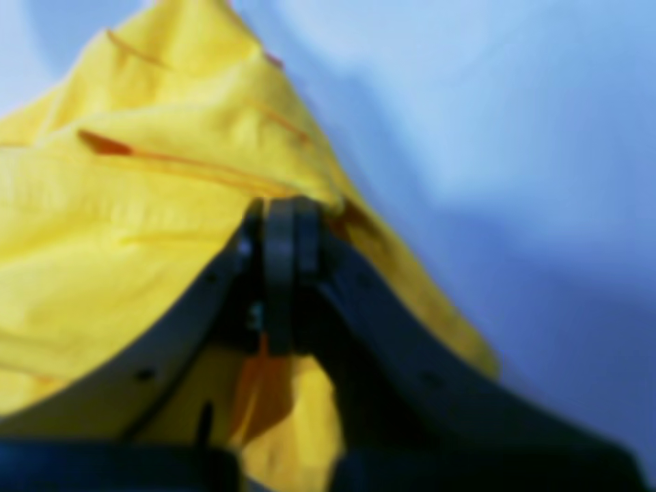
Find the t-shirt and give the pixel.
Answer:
(53, 247)

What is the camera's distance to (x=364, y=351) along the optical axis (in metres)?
0.068

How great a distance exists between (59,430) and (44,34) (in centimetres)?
19.6

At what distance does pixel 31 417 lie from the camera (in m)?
0.046

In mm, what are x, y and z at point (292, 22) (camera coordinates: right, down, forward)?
(-13, -81, 134)

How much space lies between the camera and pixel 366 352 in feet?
0.220

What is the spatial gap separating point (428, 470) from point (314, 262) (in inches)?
2.07

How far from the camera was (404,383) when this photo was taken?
0.192ft

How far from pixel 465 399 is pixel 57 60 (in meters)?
0.211

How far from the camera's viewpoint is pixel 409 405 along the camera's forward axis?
56 mm

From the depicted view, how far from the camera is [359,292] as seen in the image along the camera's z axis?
0.259ft

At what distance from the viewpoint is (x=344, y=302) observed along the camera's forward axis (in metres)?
0.077

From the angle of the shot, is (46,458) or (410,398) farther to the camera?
(410,398)

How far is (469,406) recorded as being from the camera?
0.056 meters

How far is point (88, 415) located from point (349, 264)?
0.058 meters

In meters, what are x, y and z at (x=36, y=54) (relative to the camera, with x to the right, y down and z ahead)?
(-0.140, -0.092, 0.164)

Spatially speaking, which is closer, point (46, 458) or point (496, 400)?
point (46, 458)
